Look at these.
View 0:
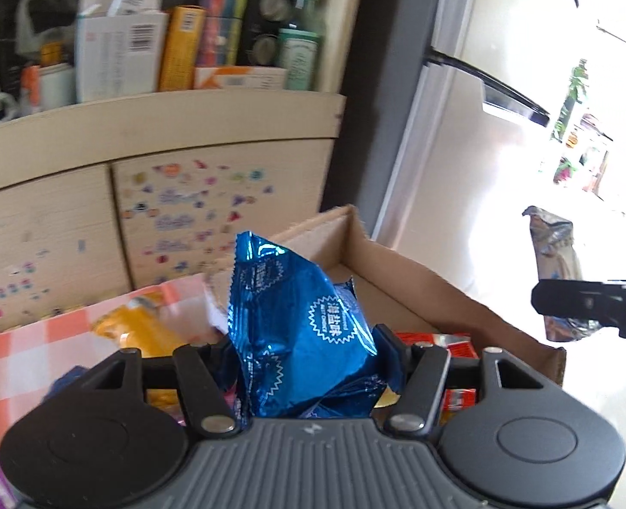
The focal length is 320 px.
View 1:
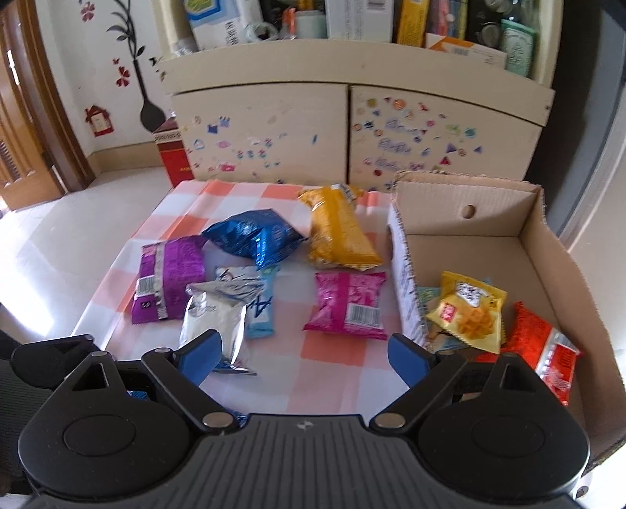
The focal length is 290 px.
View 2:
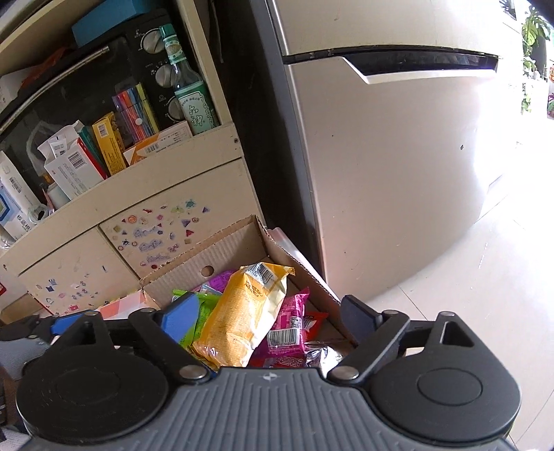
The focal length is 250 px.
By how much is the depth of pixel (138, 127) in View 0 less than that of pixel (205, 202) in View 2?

16.7 cm

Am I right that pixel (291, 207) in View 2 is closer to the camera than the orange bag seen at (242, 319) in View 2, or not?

no

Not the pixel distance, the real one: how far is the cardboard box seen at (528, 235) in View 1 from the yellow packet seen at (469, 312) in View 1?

roughly 17.7 cm

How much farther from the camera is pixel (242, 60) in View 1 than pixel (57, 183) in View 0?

7.8 cm

